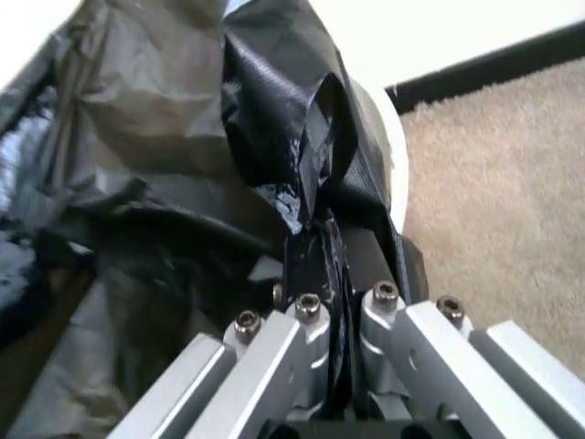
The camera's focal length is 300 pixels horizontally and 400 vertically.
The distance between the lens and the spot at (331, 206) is 0.129 metres.
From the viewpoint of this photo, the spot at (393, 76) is 0.538 metres away.
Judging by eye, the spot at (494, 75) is 0.531 metres from the camera.
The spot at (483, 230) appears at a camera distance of 0.437 metres.
